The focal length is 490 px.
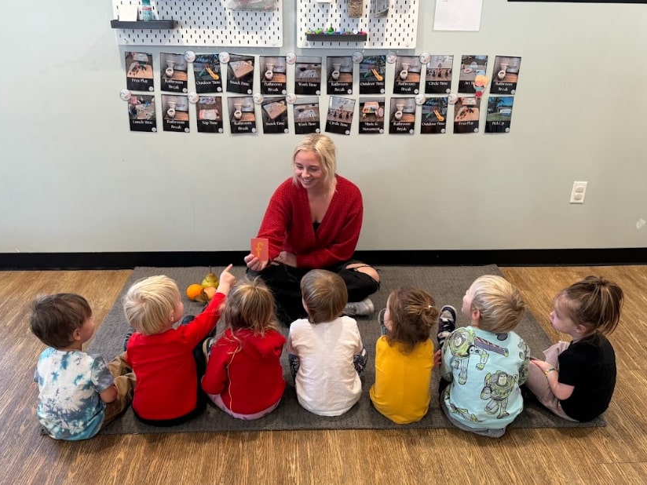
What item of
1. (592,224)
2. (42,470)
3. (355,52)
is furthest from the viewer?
(592,224)

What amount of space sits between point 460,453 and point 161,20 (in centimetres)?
230

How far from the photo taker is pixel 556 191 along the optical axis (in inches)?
113

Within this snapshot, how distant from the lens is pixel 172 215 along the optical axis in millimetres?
2830

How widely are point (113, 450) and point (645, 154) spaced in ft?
10.1

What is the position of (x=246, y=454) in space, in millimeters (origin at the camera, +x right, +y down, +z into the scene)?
(-266, 739, 1697)

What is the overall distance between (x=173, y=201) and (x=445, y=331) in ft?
5.45

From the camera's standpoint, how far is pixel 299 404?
190 centimetres

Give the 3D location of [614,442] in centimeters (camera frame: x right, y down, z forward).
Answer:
(106, 73, 177)

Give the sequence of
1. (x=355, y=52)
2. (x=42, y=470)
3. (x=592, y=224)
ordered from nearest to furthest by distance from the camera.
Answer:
1. (x=42, y=470)
2. (x=355, y=52)
3. (x=592, y=224)

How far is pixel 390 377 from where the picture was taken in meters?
1.75

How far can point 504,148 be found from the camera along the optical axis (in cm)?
275

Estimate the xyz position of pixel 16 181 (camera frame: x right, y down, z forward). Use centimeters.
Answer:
(-170, -34, 271)

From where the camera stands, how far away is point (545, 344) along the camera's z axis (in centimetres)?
228

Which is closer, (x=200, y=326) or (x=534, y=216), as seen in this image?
(x=200, y=326)

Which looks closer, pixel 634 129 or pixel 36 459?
pixel 36 459

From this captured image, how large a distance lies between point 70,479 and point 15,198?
70.2 inches

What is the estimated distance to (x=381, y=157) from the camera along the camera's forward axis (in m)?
2.73

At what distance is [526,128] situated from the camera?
2.70 m

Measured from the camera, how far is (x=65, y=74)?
2494mm

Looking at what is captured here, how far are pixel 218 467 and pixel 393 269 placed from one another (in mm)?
1636

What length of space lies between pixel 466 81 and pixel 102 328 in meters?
2.23

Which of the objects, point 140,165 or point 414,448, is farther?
point 140,165
